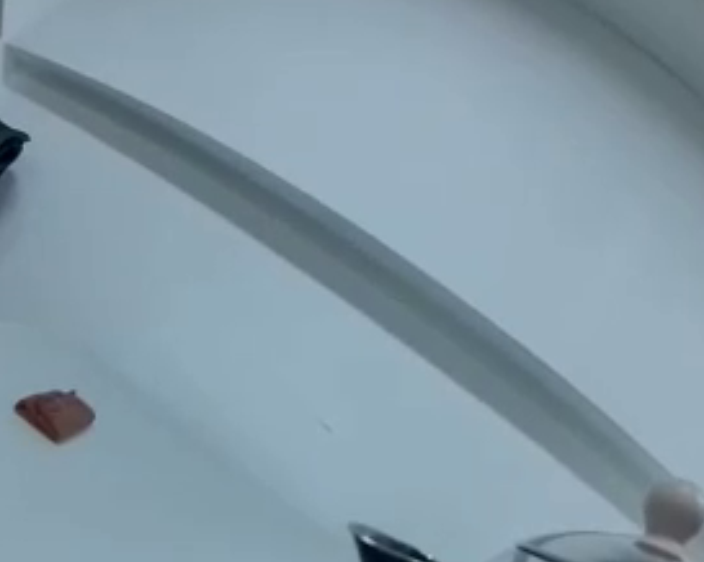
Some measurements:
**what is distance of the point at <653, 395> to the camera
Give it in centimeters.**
92.0

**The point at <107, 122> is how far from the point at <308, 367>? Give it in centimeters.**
127.1

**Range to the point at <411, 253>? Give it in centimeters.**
103.9

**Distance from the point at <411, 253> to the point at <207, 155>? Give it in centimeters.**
77.1

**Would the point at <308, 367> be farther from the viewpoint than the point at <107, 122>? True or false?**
False.

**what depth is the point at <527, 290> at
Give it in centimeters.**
101.5

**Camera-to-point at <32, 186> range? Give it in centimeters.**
133.6

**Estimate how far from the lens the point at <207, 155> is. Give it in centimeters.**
130.1

